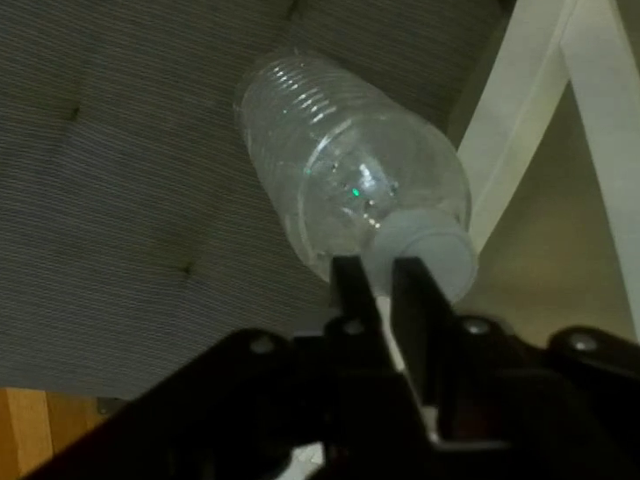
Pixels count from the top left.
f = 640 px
Which one is more distant from the lens: pixel (245, 23) or pixel (394, 118)?
=> Pixel (245, 23)
In three-dimensional space, how far apart are pixel (394, 118) and pixel (296, 266) (cm)?
=> 21.0 cm
How far are pixel (542, 106) and pixel (271, 272) from each other (cm)?
=> 18.6 cm
Which of pixel (333, 270) or pixel (542, 106) is the shorter distance from the camera?
=> Pixel (333, 270)
What distance separates pixel (296, 266) from the camera (cm)?
=> 40.9 cm
Where along the depth axis is pixel (271, 272), counting from the camera (cm)?
=> 40.7 cm
What's the distance to pixel (43, 312) from the camera position (cm)?
=> 37.7 cm
Give the 3D distance separating pixel (43, 312) and pixel (333, 270). I need it in cm.
=> 27.6 cm
